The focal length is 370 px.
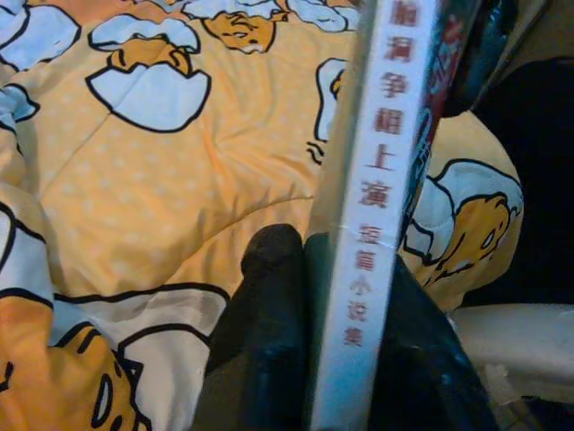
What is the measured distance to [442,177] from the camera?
45.2cm

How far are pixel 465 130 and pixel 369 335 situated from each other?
0.534 m

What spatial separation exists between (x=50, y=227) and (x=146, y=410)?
166 millimetres

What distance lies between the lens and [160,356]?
0.991 feet

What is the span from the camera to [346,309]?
6.0cm

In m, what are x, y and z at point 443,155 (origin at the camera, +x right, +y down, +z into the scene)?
(0.197, -0.077, 0.467)

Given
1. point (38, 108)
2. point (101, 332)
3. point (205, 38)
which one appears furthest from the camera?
point (205, 38)

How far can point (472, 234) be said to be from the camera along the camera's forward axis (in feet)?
1.581

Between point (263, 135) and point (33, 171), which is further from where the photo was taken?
point (263, 135)

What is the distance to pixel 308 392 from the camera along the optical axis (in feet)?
0.202

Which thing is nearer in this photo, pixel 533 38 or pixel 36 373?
pixel 36 373

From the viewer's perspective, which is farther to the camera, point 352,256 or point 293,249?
point 293,249

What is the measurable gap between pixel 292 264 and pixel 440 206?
0.407 metres

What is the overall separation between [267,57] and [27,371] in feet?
1.482

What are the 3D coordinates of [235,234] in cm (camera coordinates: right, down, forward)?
(-5.2, 1.8, 34.5)

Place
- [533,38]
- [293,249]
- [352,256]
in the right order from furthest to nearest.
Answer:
[533,38]
[293,249]
[352,256]

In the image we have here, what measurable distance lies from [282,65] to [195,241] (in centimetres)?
30.3

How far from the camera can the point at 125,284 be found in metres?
0.304

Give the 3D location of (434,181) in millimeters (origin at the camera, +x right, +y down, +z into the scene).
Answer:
(176, -41, 445)

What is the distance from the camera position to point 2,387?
0.232m

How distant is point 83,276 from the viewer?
0.965 feet

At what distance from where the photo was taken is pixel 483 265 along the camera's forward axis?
1.796ft

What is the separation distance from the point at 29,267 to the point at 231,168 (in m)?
0.193
